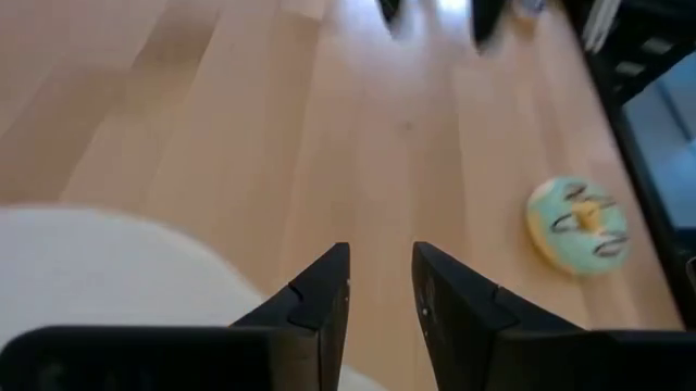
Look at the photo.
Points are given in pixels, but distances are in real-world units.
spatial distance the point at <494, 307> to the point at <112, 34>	34 cm
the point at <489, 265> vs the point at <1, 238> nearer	the point at <1, 238>
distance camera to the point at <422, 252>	10 cm
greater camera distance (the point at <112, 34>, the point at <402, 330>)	the point at <112, 34>
